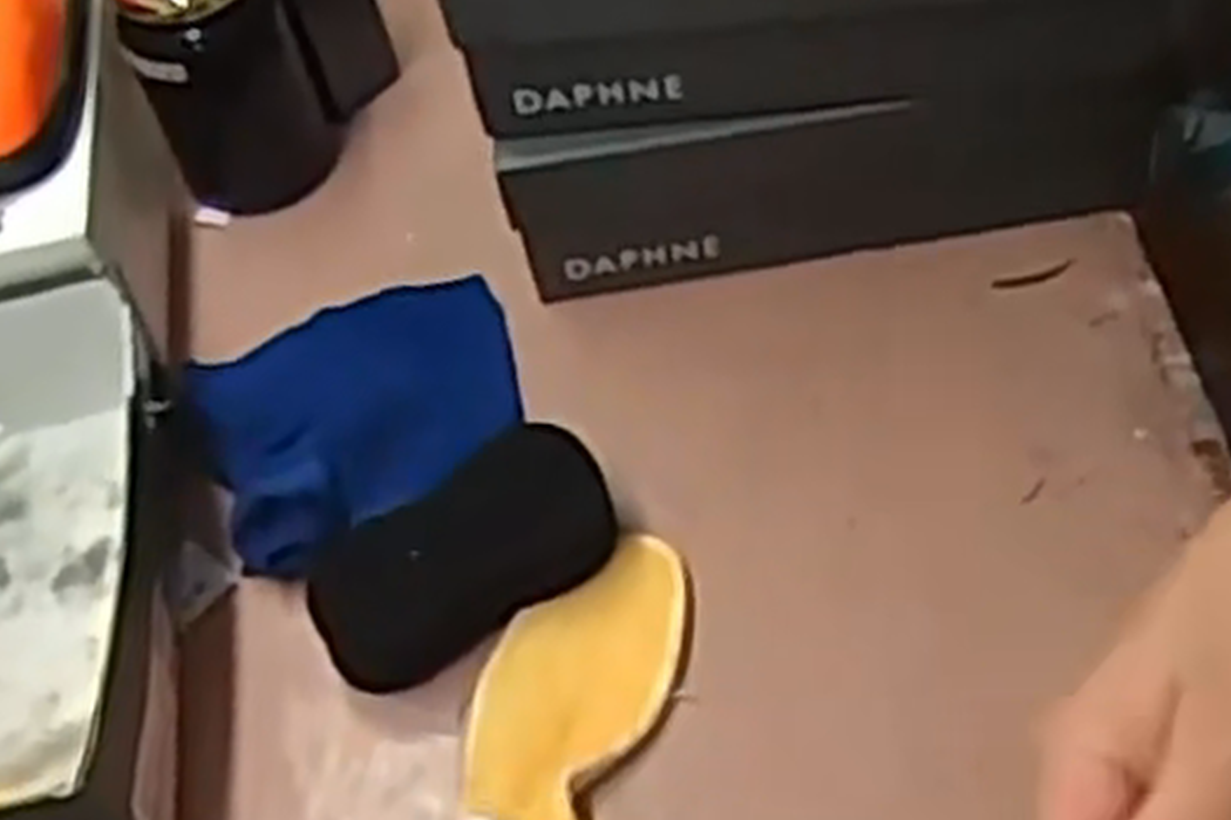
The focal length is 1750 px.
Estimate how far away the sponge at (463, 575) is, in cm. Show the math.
Edges: (323, 644), (601, 469)
Real size ≈ 13.3 cm
Size in pixels = √((601 - 323)² + (644 - 469)²) = 328 px
Distance from the camera = focal length × real size / size in pixels = 1750 × 13.3 / 328 = 71.0 cm
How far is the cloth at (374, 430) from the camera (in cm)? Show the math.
Edges: (211, 476), (514, 347)
Real size ≈ 14.5 cm
Size in pixels = √((514 - 211)² + (476 - 347)²) = 329 px
Distance from the camera = focal length × real size / size in pixels = 1750 × 14.5 / 329 = 77.1 cm
